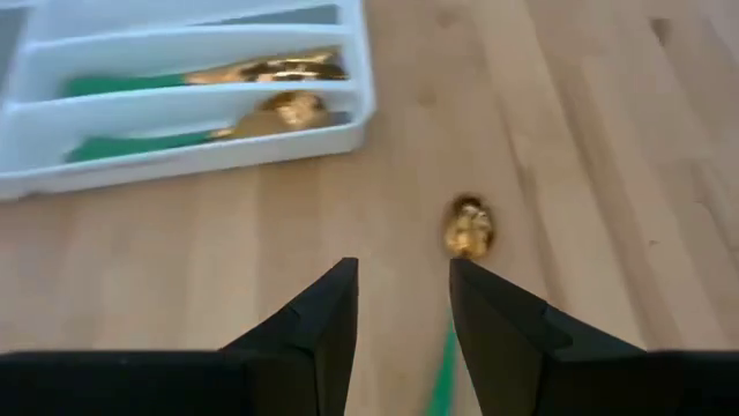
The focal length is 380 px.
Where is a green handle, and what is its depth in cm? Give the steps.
Pixel: (86, 86)
Opposite edges: (65, 87), (181, 76)
Apparent span = sqrt((181 - 65)^2 + (87 - 76)^2) = 117 px
Real span ≈ 9.4 cm
Distance from the camera = focal length * real span / apparent span = 380 * 9.4 / 117 = 30.5 cm
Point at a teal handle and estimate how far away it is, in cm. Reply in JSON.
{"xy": [442, 396], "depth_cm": 21.5}
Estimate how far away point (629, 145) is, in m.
0.269
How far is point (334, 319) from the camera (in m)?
0.069
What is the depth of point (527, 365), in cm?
6.5
